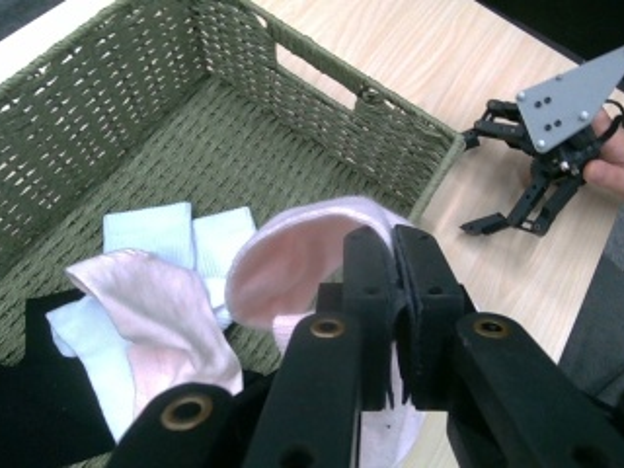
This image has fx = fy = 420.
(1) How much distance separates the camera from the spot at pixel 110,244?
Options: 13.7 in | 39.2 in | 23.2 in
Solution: 13.7 in
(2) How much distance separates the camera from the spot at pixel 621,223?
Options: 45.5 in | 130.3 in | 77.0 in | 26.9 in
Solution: 45.5 in
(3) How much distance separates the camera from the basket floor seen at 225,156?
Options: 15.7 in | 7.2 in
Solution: 15.7 in
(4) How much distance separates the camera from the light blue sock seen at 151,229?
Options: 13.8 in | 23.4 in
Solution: 13.8 in
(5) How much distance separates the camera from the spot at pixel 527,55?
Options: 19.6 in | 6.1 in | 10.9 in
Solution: 19.6 in
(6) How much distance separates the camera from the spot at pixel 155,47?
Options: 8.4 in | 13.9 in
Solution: 13.9 in
